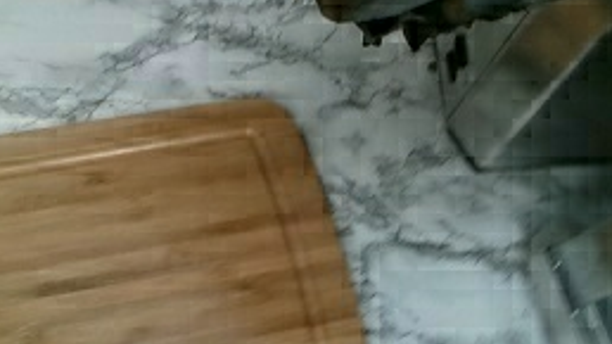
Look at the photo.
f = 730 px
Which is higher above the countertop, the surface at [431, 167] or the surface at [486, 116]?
The surface at [486, 116].
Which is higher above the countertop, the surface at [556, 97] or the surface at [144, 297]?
The surface at [556, 97].
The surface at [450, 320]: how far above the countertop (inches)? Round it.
About 0 in.
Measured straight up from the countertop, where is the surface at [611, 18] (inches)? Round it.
About 6 in.
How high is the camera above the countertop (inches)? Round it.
About 15 in.
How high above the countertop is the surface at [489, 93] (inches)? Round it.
About 3 in.
